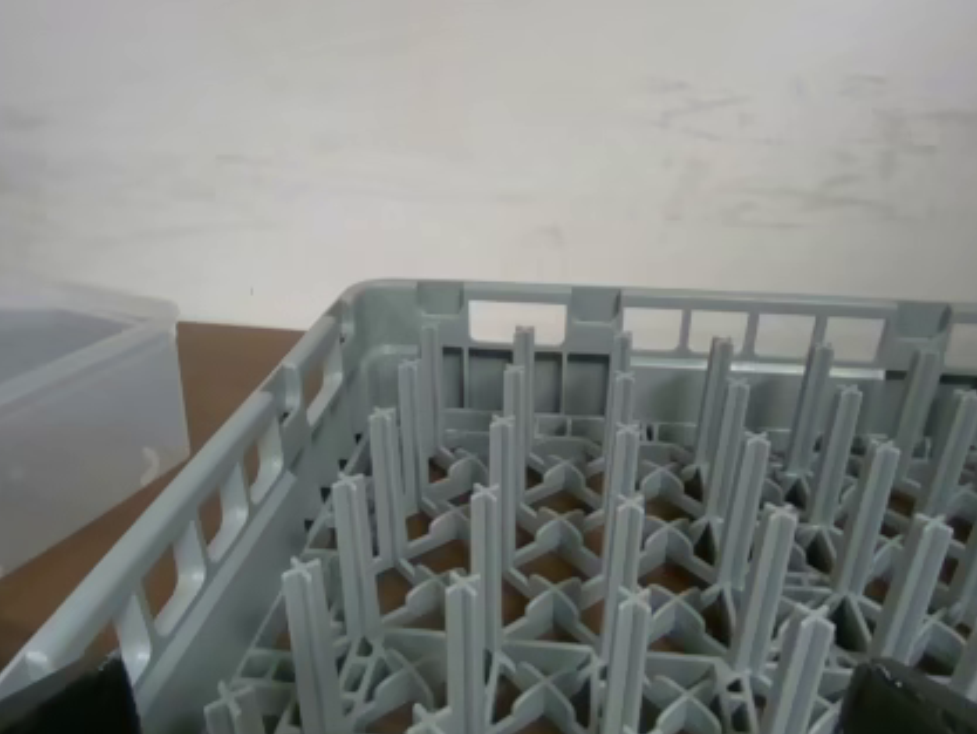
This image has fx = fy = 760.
Is the tool tip left of the grey peg rack at column 687, row 535? Yes or no?
yes

What depth would a depth sensor at the camera report for the grey peg rack at column 687, row 535?
38.5 cm.

